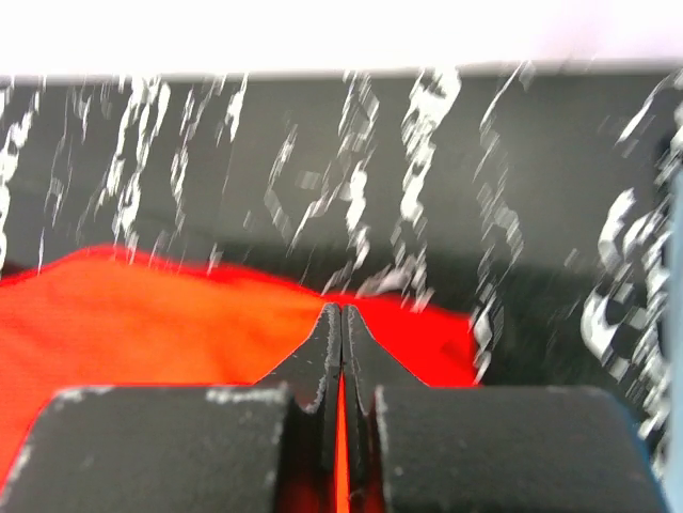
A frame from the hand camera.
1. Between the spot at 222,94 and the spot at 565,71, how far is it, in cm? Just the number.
21.7
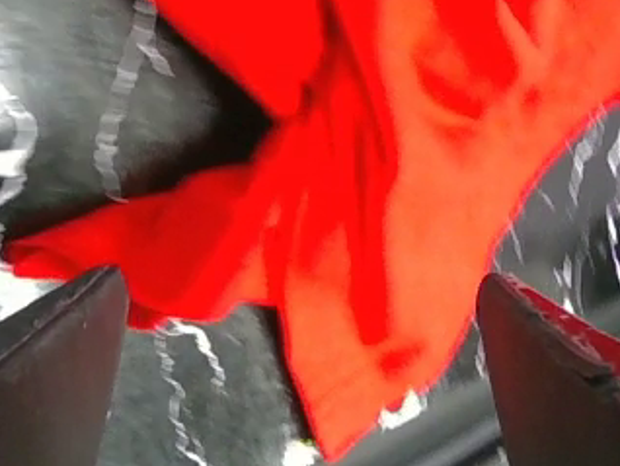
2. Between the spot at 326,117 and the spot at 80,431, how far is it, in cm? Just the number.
10.8
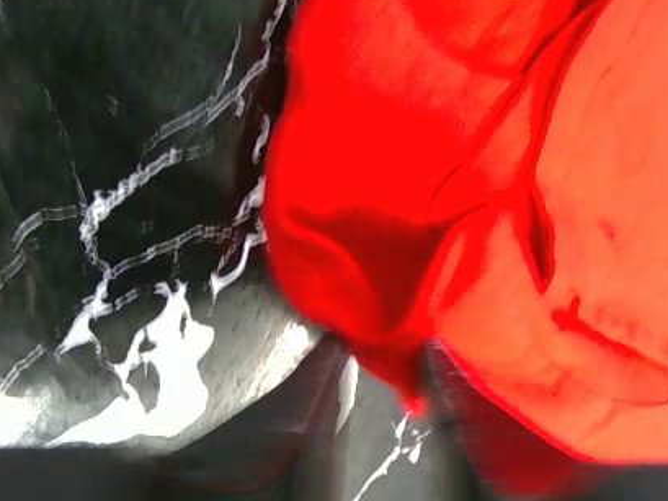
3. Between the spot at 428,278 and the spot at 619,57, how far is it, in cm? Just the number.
10.1
